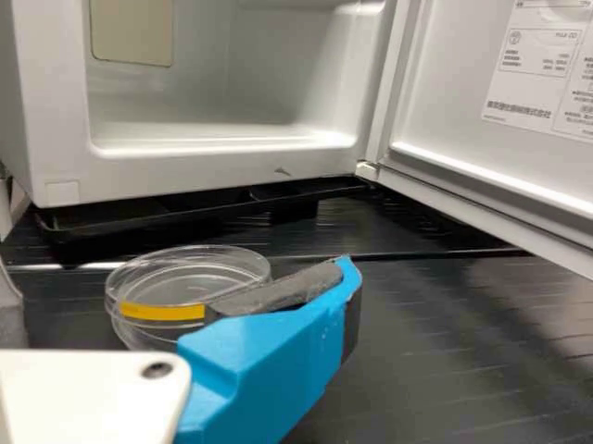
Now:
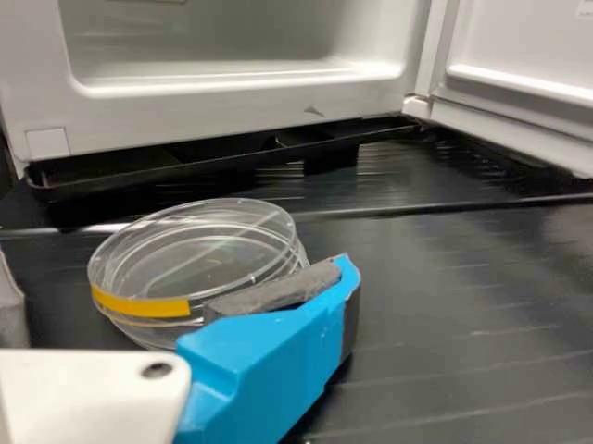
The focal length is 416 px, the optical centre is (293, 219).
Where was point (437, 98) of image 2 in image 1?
[383, 166]
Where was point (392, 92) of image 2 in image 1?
[347, 157]
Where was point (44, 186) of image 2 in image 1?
[55, 229]
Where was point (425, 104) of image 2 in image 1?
[374, 169]
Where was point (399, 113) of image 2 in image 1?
[353, 174]
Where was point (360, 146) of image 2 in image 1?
[320, 201]
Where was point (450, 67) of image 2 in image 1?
[393, 144]
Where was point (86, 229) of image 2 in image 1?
[85, 266]
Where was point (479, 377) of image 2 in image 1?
[413, 386]
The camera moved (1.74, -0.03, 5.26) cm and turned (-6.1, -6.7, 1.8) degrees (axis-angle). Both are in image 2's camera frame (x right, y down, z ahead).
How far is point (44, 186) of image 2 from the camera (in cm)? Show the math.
In image 1: (55, 229)
Lens distortion: small
Without the rotation = (55, 229) rotated by (6.1, 6.7, -1.8) degrees = (115, 192)
Parallax in x = 115 - 44 = 71 px
Pixels from centre = 115 - 293 = -178 px
Depth = (focal length * move right - pixels from centre * move ahead) / parallax = (416 * 1.74 - (-178) * 5.26) / 71 = (723.84 - (-936.28)) / 71 = 1660.12 / 71 = 23.4 cm
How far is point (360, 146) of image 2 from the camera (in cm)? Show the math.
In image 1: (320, 201)
Lens distortion: small
Without the rotation = (320, 201) rotated by (6.1, 6.7, -1.8) degrees = (369, 154)
Parallax in x = 369 - 360 = 9 px, too small to triangulate
Depth by eye ~ 42.2 cm
